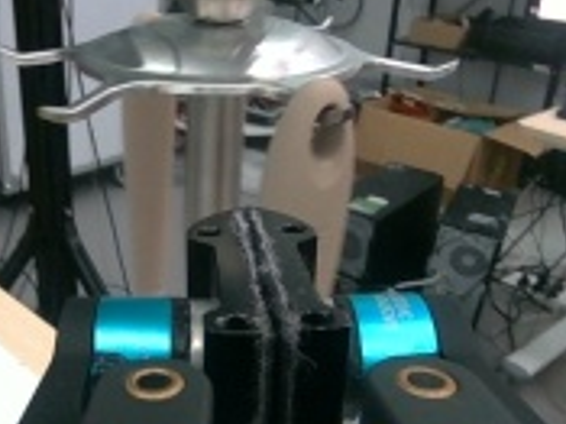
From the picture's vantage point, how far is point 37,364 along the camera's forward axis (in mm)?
673

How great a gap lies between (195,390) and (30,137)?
1557mm

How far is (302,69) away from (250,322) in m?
0.114

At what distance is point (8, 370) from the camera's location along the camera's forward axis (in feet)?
2.136

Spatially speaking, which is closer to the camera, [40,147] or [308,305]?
[308,305]

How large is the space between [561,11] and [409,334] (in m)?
1.709

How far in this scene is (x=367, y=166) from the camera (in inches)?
109.03

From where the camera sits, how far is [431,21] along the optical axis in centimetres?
304.1

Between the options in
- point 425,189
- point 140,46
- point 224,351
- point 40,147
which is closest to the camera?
point 224,351

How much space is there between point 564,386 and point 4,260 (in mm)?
1370

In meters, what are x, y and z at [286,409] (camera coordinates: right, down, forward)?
(0.000, 0.024, 0.085)

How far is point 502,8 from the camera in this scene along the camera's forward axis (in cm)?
304.6

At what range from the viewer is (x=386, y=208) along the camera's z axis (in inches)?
69.50

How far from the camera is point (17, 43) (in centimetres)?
146.0

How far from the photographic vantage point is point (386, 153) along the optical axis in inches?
106.05

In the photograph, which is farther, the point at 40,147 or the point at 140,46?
the point at 40,147

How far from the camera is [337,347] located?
8.4 cm

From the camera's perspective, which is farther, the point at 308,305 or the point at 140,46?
the point at 140,46

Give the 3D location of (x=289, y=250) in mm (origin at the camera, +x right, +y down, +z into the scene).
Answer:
(1, 6, 105)

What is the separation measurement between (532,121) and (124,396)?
1.542 m

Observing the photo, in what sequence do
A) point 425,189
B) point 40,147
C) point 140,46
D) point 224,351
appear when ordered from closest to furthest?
point 224,351 < point 140,46 < point 40,147 < point 425,189

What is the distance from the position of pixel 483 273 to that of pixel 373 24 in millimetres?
1867

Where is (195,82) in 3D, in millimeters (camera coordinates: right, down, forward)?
(-23, -33, 178)
